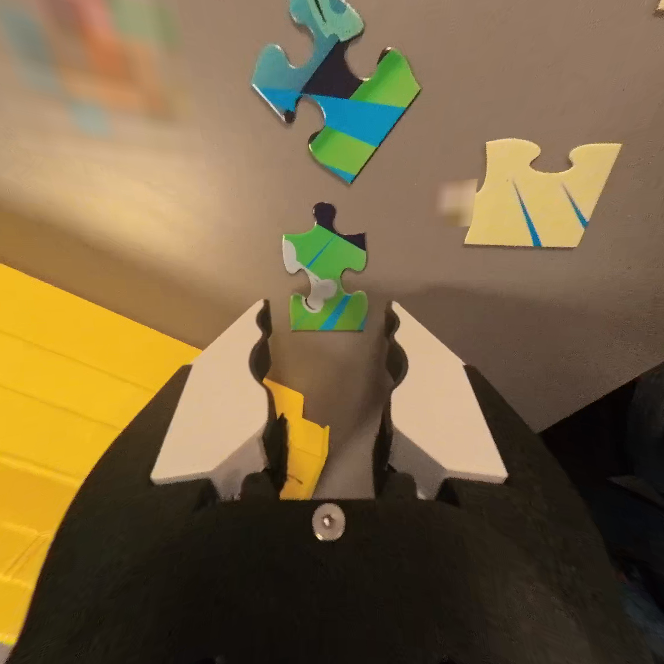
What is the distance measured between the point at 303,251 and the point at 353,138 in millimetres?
58

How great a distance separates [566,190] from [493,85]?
5.9 cm

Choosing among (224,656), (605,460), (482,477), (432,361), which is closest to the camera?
(224,656)

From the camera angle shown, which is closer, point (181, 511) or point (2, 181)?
point (181, 511)

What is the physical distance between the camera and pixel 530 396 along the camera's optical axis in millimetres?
190

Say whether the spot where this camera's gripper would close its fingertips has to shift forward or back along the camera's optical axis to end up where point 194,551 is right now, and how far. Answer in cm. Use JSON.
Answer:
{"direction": "back", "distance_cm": 10.6}

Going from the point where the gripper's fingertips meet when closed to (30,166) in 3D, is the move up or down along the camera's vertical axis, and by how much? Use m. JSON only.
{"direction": "up", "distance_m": 0.069}

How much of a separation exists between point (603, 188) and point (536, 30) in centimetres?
7.3

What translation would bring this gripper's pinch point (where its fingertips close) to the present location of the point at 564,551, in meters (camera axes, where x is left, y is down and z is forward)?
(-0.041, 0.055, -0.102)

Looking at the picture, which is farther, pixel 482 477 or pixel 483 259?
pixel 483 259

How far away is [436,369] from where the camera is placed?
0.091 meters

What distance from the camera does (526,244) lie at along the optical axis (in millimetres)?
145

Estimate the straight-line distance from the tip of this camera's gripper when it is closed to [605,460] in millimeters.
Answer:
343

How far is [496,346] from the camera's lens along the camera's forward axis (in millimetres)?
174

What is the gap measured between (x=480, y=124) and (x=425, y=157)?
25 mm

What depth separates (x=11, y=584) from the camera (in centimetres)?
18.6

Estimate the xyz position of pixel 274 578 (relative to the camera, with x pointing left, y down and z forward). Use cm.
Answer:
(0.9, 3.8, 4.3)

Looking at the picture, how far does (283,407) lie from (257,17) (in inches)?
7.47

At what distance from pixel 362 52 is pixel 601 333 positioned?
194mm

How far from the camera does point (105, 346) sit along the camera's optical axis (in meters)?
0.140

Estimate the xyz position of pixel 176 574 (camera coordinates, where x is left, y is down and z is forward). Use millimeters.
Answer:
(24, 38, 44)

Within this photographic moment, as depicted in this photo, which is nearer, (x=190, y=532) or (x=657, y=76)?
(x=190, y=532)

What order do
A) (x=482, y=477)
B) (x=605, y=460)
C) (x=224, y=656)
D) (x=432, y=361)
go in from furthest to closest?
(x=605, y=460) → (x=432, y=361) → (x=482, y=477) → (x=224, y=656)

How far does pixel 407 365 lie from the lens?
0.305ft

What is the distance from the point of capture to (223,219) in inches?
5.87

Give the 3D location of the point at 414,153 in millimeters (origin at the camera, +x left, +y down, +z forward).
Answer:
(-39, -84, 130)

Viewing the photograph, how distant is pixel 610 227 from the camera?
13.9 centimetres
